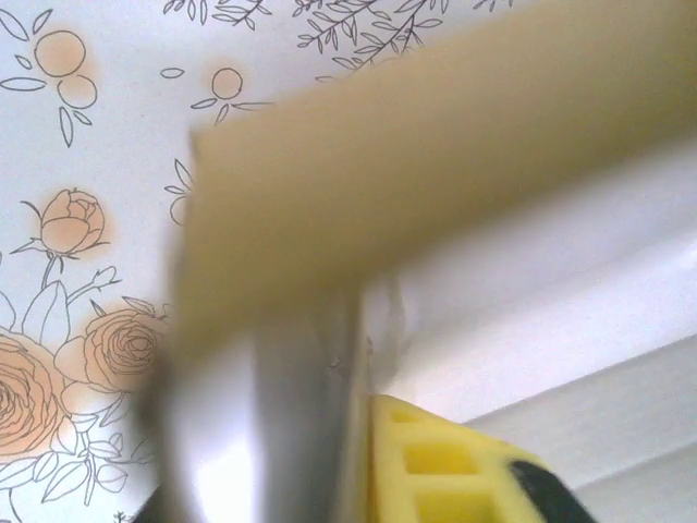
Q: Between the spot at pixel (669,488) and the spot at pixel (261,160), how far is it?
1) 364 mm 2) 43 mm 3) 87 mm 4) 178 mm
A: 4
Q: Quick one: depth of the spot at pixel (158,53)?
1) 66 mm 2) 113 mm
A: 2
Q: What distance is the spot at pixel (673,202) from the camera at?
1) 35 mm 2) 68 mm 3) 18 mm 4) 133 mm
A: 4
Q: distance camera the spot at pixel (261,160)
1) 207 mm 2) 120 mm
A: 2
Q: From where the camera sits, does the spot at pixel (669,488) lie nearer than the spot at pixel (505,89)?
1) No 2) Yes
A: 1
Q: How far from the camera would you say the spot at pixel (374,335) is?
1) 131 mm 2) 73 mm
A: 1
